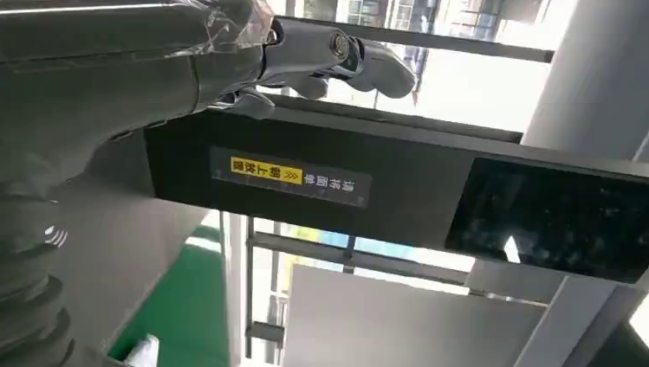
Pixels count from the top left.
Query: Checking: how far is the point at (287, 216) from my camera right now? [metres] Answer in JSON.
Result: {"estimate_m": 0.503}
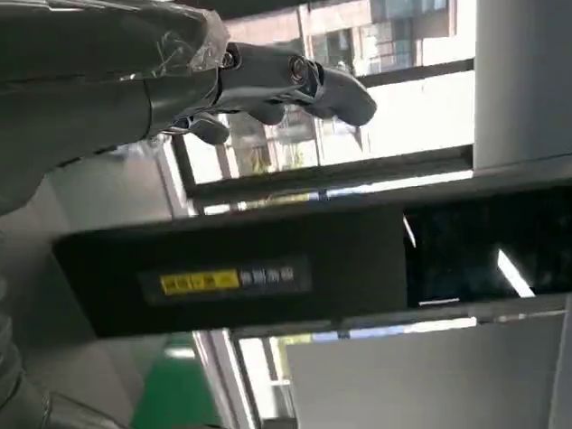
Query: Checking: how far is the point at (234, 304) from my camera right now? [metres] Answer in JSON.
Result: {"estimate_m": 0.475}
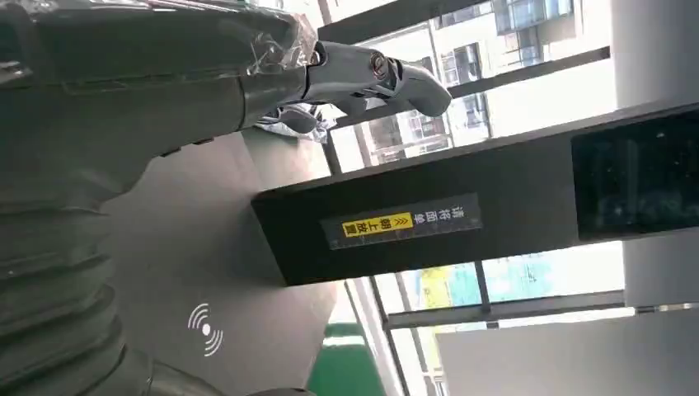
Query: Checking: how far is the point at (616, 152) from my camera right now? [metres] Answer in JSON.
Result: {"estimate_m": 0.380}
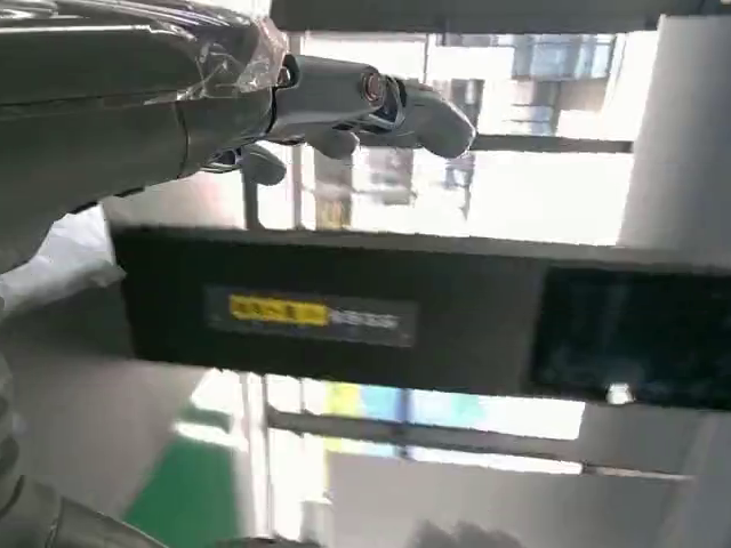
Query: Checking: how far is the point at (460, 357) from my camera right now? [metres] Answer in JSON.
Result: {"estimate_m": 0.474}
